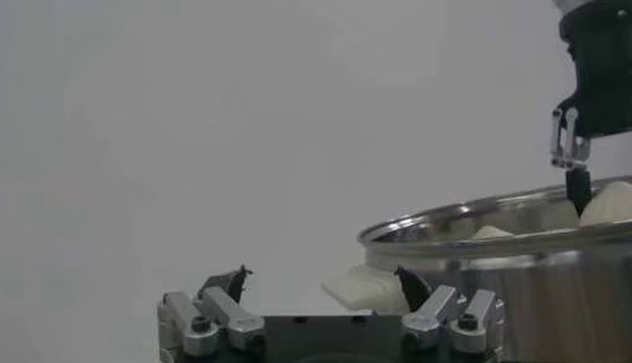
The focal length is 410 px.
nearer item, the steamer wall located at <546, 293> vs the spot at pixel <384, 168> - The steamer wall located at <546, 293>
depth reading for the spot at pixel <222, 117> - 62.8 cm
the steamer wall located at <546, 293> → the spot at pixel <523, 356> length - 3.6 cm
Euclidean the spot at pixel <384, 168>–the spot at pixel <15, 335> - 61.2 cm
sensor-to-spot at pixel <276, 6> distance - 65.0 cm
